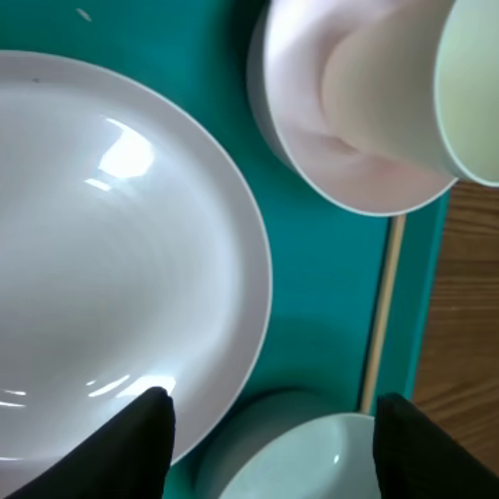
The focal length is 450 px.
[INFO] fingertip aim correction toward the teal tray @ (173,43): 1.7 inches left, 2.7 inches up.
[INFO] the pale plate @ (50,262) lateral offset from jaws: 3.6 inches left.
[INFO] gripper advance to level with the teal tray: 5.4 inches.
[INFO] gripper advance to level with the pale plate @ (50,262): 3.5 inches.
